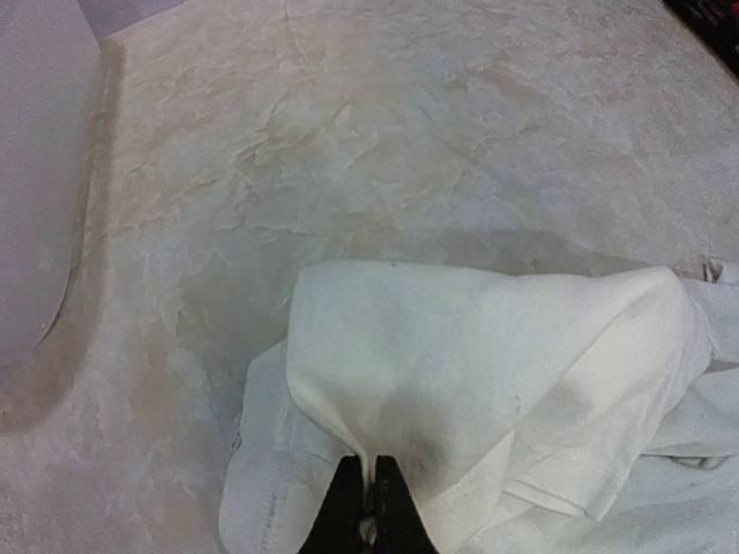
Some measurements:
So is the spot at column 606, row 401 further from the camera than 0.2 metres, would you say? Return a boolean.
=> False
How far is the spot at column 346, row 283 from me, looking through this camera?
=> 0.113 metres
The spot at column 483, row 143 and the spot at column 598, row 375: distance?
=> 0.163 metres
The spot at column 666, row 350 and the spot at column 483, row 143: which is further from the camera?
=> The spot at column 483, row 143
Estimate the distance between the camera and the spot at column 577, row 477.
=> 0.125 metres
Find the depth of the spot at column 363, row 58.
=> 0.252 metres
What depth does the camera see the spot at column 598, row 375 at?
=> 0.108 metres
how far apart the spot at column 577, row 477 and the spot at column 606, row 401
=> 0.041 metres
